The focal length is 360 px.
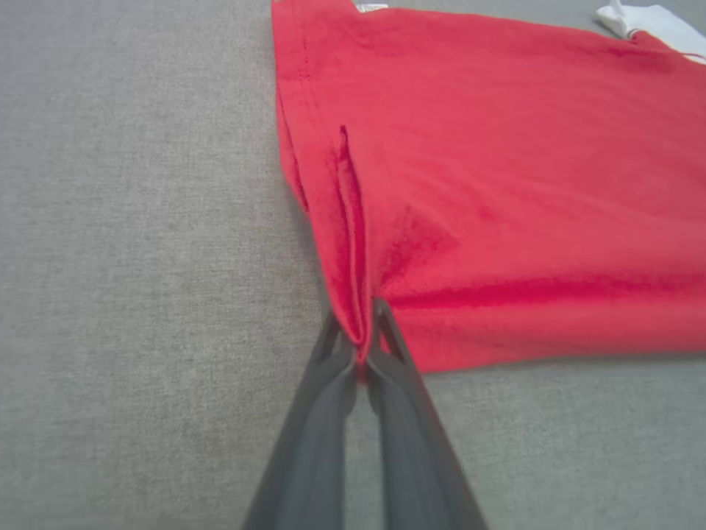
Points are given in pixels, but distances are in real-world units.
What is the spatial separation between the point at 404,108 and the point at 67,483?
0.200 metres

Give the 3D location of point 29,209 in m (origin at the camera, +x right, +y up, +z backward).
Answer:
(-0.127, 0.022, -0.144)

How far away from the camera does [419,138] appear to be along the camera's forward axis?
0.175m

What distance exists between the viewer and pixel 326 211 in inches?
5.65

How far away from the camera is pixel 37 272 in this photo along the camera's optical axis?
131mm

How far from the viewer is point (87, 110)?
0.172 m

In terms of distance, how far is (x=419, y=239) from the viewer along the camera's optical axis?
140 millimetres

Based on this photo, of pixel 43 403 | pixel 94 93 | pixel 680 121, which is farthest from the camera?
pixel 680 121

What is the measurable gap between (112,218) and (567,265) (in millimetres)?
183

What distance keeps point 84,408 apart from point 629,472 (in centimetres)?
20.4

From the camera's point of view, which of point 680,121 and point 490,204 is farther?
point 680,121

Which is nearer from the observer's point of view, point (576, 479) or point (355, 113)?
point (576, 479)

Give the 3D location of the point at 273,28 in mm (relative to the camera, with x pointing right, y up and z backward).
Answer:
(-44, 131, -206)

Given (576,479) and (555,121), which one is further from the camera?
(555,121)

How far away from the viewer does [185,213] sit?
149mm

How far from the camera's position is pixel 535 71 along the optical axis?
209 mm

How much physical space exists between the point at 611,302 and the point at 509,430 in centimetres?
7.0

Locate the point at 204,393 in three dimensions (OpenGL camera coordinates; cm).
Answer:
(-5.0, -4.4, -12.2)

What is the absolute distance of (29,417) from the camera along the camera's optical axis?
112 millimetres

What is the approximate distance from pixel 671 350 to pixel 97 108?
11.28 inches

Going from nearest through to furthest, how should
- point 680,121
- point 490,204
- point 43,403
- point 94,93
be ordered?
point 43,403 → point 490,204 → point 94,93 → point 680,121

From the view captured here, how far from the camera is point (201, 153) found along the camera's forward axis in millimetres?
164
